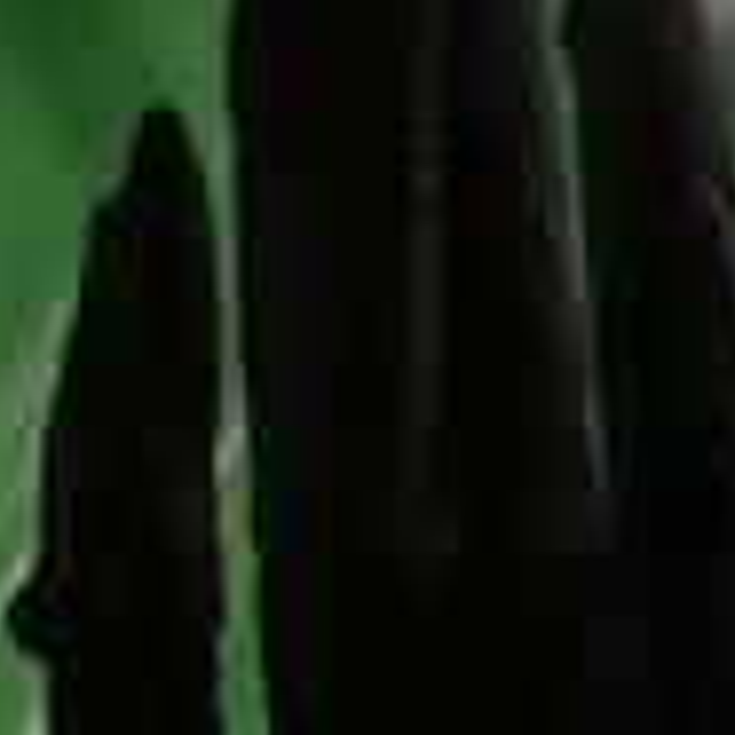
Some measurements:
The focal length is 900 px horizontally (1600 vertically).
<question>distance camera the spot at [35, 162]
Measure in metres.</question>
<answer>1.22 m</answer>
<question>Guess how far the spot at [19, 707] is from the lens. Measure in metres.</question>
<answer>1.27 m</answer>
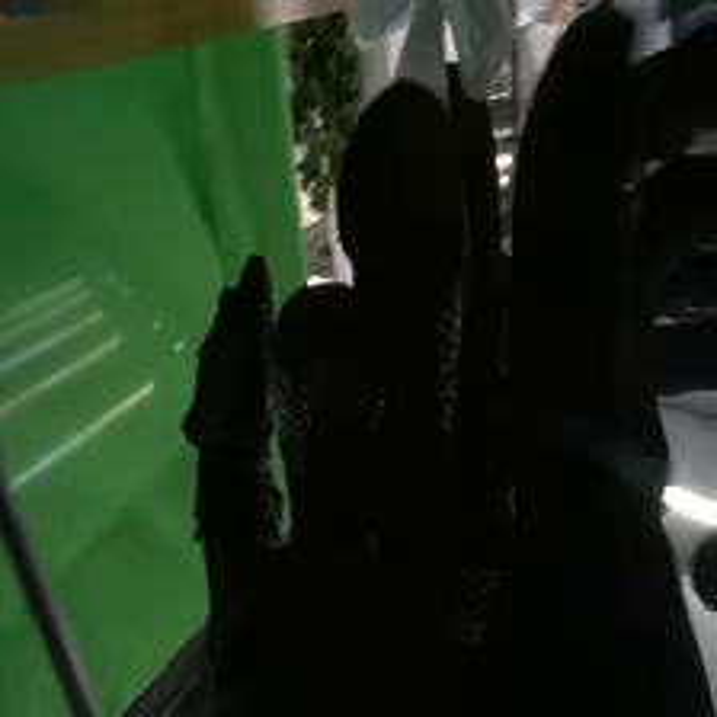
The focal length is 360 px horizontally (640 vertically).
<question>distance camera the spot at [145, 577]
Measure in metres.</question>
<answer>1.23 m</answer>
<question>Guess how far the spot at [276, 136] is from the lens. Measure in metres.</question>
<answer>1.35 m</answer>
